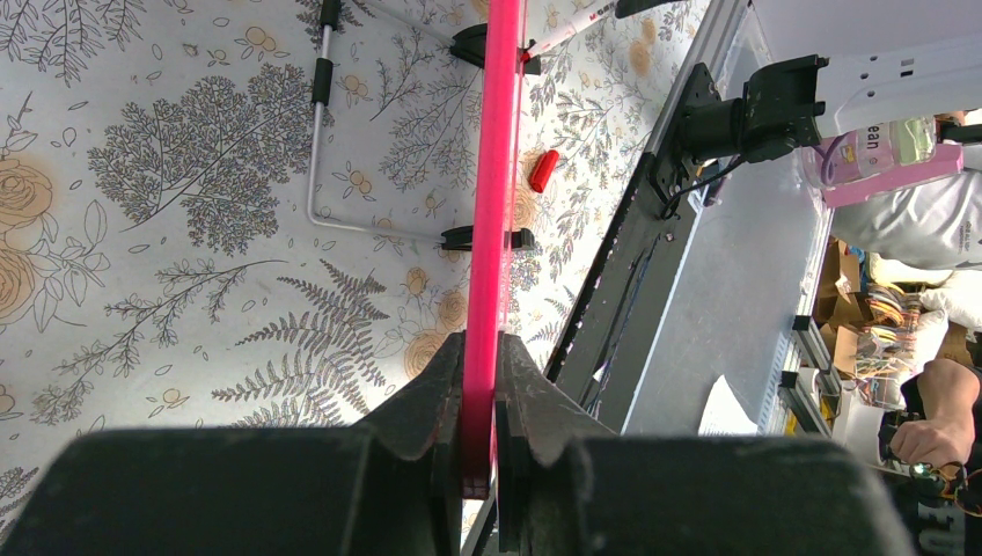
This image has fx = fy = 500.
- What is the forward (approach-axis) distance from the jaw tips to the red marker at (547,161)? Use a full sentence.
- The remaining forward travel before the fingers are even with the red marker at (547,161) is 27.6 centimetres.
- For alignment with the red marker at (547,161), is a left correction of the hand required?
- no
